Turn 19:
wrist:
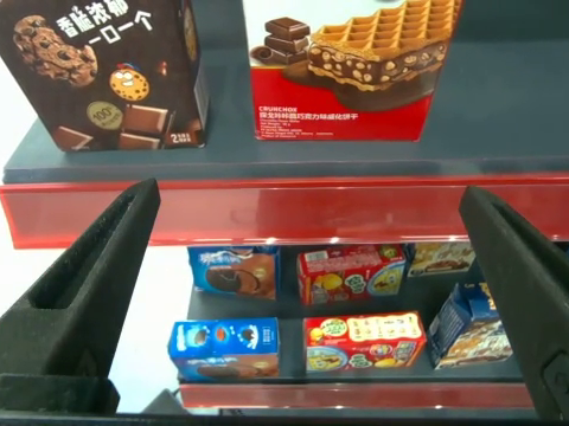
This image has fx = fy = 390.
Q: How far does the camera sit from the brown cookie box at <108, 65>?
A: 7.0 in.
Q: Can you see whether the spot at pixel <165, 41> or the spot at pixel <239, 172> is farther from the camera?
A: The spot at pixel <239, 172>.
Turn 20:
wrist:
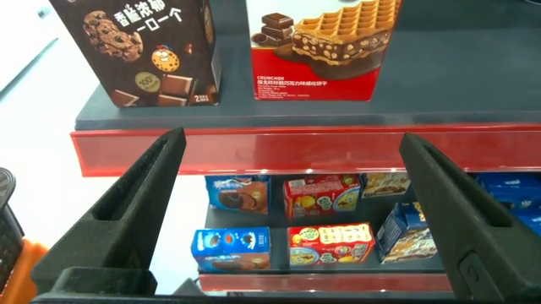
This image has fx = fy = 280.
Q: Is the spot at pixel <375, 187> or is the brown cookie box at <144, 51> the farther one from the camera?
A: The spot at pixel <375, 187>.
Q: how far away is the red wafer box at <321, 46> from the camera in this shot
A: 7.1 in.
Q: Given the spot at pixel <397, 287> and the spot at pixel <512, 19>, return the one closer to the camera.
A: The spot at pixel <512, 19>.
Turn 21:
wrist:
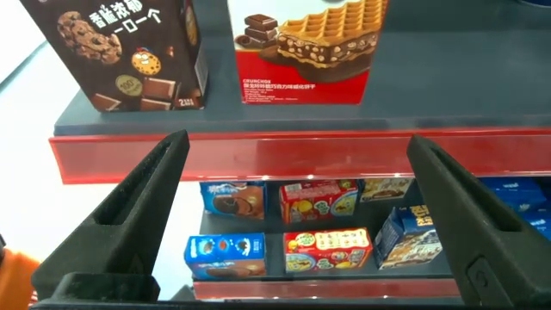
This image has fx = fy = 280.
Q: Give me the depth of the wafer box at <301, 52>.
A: 7.1 in.
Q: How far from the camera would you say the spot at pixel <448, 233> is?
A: 3.8 in.
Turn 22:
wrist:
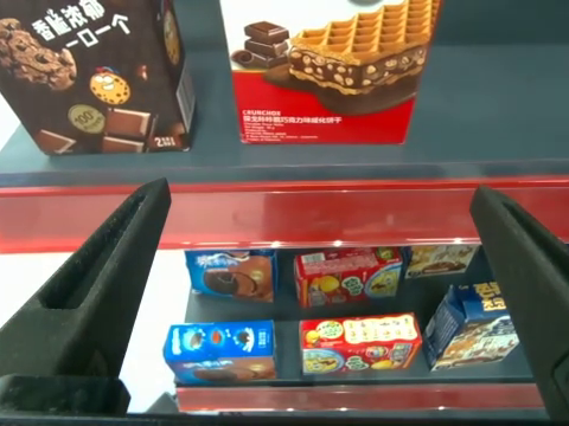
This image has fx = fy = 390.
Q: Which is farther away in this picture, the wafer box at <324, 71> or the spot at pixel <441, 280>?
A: The spot at pixel <441, 280>.
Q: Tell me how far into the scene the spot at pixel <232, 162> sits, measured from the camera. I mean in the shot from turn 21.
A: 8.3 in.
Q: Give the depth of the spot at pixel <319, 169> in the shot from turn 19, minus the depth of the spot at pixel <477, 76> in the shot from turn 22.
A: -1.9 in.
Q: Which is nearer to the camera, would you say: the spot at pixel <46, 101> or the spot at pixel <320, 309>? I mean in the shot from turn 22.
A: The spot at pixel <46, 101>.
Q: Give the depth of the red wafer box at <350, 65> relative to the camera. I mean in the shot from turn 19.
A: 7.2 in.
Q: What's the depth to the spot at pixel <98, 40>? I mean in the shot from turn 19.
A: 6.6 in.
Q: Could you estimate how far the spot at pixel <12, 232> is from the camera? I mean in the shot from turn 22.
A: 8.5 in.
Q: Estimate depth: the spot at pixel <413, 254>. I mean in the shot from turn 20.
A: 18.6 in.
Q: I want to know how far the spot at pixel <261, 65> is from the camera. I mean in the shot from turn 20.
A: 7.6 in.
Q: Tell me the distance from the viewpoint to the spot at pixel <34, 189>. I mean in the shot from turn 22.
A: 8.1 in.
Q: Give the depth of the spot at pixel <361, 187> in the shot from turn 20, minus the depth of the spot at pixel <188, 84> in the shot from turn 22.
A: 13.4 in.
